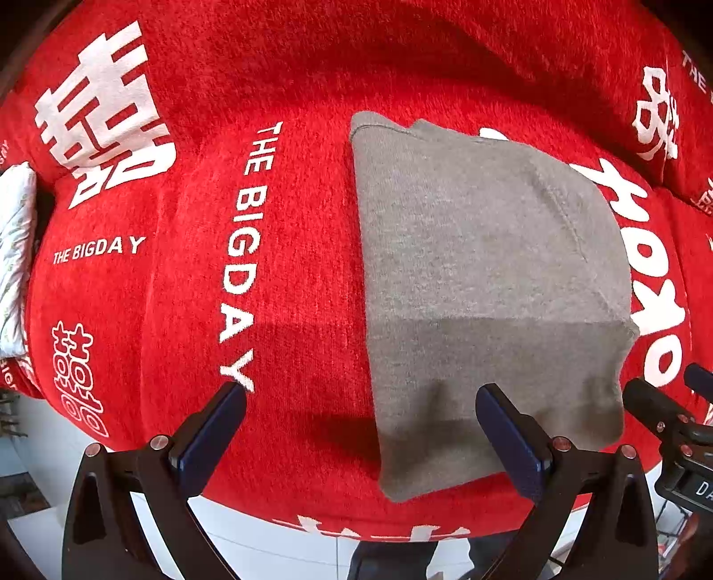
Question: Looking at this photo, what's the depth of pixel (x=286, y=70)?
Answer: Around 23.4 cm.

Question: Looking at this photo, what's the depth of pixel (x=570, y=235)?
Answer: Around 16.2 cm.

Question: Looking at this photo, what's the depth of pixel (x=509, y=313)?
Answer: Around 15.4 cm.

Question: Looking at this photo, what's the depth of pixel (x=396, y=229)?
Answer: Around 17.0 cm.

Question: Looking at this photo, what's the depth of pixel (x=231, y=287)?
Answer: Around 22.7 cm.

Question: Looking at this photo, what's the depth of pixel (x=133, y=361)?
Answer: Around 24.3 cm.

